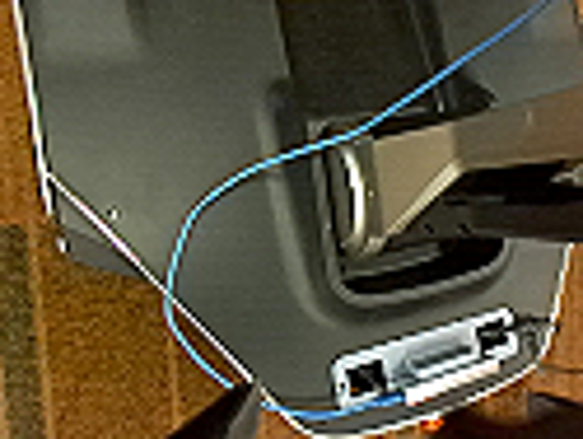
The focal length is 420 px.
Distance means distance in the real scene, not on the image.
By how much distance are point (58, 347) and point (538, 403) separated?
29.07 inches

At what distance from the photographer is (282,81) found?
1.403 feet

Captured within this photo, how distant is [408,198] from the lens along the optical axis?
30.2cm

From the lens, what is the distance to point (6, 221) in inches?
25.83

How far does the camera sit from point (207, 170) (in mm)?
412

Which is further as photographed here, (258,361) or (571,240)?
(258,361)

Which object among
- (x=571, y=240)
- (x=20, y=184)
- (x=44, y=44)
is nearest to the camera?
(x=571, y=240)

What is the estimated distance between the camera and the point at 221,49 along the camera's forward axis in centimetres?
42.1

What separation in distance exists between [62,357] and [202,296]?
42.2 cm

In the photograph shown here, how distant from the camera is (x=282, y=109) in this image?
42.7 centimetres

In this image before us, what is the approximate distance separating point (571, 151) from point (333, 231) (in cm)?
24.6

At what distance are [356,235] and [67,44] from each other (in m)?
0.306

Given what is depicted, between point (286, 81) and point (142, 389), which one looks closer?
point (286, 81)

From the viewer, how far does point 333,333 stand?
1.400 ft

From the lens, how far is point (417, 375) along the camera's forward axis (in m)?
0.433

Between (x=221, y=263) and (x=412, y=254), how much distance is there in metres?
0.221

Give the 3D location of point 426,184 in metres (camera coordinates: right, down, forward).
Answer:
(0.094, -0.024, 0.287)

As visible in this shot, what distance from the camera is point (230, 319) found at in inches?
16.01

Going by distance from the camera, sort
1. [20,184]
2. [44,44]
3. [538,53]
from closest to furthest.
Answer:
[44,44] < [538,53] < [20,184]

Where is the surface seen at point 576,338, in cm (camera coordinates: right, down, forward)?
(80.2, 33.6, 113.7)

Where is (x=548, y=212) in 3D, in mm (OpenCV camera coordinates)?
(161, -4, 255)

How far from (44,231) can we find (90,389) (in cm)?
26.4

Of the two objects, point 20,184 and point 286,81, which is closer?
point 286,81
